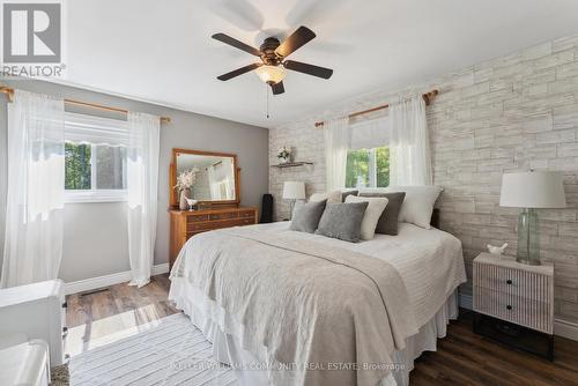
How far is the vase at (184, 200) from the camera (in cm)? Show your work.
Endpoints: (184, 188), (183, 210)
Physical span ≈ 33.1 cm
Span in the image = √((184 - 183)² + (210 - 188)²) = 22 px
Focal length ≈ 240 px
Depth = focal length · physical span / span in the image = 240 · 33.1 / 22 = 361.1 cm
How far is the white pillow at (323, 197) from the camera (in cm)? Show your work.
Endpoints: (308, 199), (342, 196)
Physical span ≈ 38.0 cm
Span in the image = √((342 - 308)² + (199 - 196)²) = 34 px
Depth = focal length · physical span / span in the image = 240 · 38.0 / 34 = 268.2 cm
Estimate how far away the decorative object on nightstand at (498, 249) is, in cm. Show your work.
Endpoints: (486, 246), (508, 244)
Physical span ≈ 18.9 cm
Span in the image = √((508 - 486)² + (246 - 244)²) = 22 px
Depth = focal length · physical span / span in the image = 240 · 18.9 / 22 = 206.2 cm
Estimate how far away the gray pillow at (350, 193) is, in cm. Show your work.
Endpoints: (341, 199), (357, 190)
Physical span ≈ 21.2 cm
Span in the image = √((357 - 341)² + (199 - 190)²) = 18 px
Depth = focal length · physical span / span in the image = 240 · 21.2 / 18 = 282.7 cm
